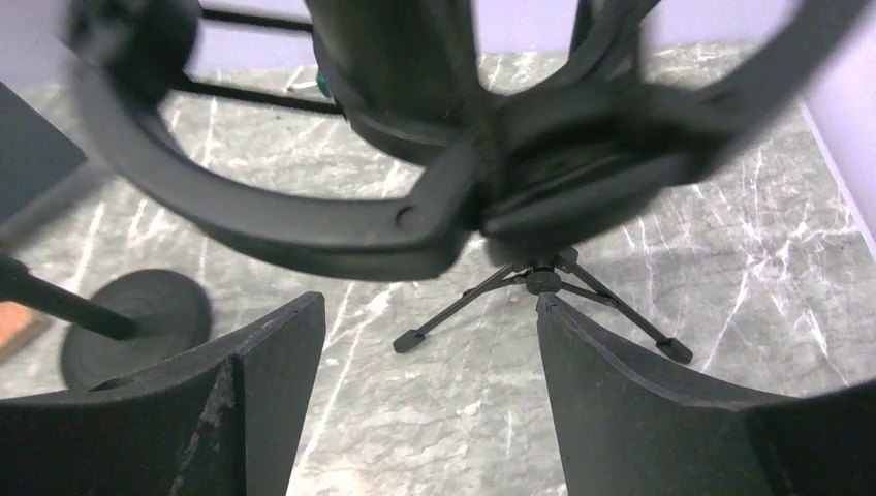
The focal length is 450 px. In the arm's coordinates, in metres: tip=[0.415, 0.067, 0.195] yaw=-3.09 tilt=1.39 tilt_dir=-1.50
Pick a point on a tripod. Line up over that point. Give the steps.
Tripod: at (536, 274)
Spot straight below the gripper: (468, 404)
Gap right in the picture ≈ 0.050 m
Gap up in the picture ≈ 0.072 m
Picture right, in the arm's axes = (cos(yaw), sin(yaw)) = (cos(-3.09), sin(-3.09)) = (-0.999, -0.052)
Picture up, in the arm's axes = (-sin(yaw), cos(yaw)) = (0.052, -0.999)
Move = gap right * picture right + gap up * picture up = 0.050 * (-0.999, -0.052) + 0.072 * (0.052, -0.999) = (-0.046, -0.075) m
Target = tip + move = (0.415, 0.067) + (-0.046, -0.075) = (0.369, -0.008) m
Distance to move = sqrt((-0.046)^2 + (-0.075)^2) = 0.088 m
Already lined up (within 0.02 m)? 0.088 >= 0.02, so no
